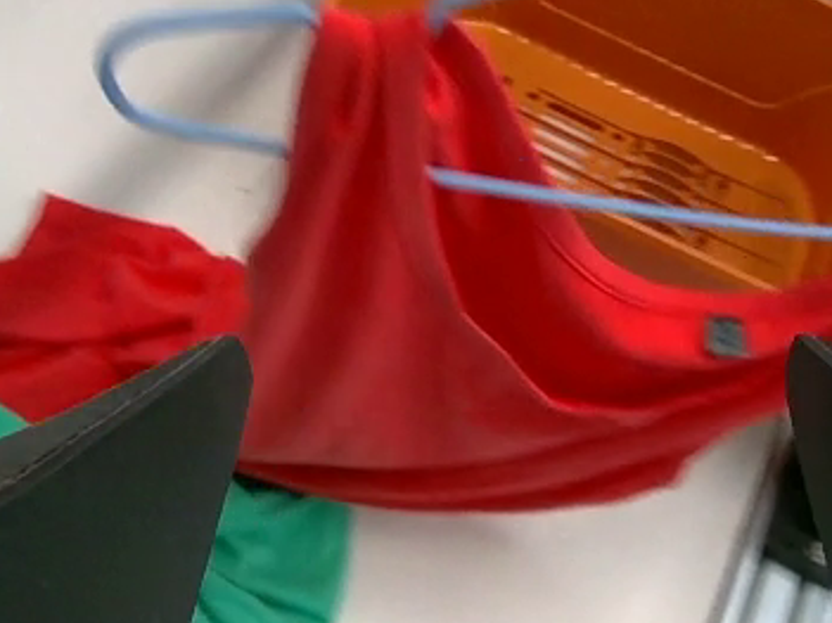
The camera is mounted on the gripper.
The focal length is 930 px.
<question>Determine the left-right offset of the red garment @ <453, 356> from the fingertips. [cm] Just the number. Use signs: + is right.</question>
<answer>-2.3</answer>
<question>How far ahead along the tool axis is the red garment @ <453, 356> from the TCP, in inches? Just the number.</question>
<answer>3.9</answer>
